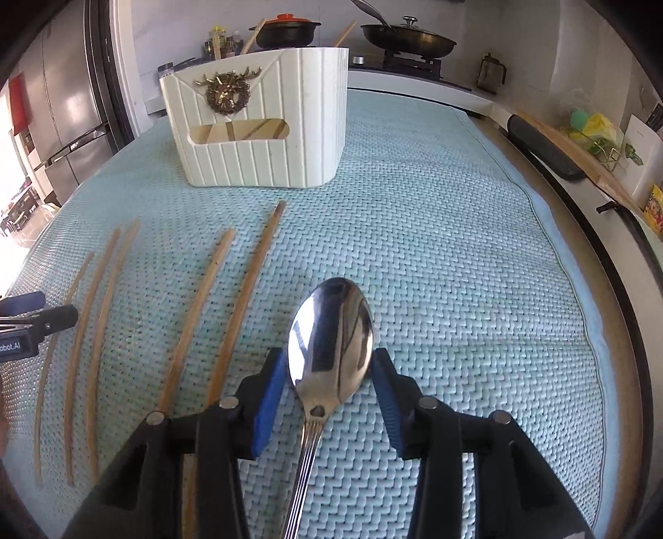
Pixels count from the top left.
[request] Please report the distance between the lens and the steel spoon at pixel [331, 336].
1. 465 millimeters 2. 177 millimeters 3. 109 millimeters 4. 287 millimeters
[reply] 3
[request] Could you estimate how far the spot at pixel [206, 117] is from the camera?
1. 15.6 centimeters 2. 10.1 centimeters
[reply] 1
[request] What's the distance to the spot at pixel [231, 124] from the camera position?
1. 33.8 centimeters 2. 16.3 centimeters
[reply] 2
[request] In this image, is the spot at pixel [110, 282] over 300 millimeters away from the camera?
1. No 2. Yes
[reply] 1
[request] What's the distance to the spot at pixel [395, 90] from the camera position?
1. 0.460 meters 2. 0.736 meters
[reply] 1
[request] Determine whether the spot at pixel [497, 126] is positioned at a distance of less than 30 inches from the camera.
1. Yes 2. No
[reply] 1
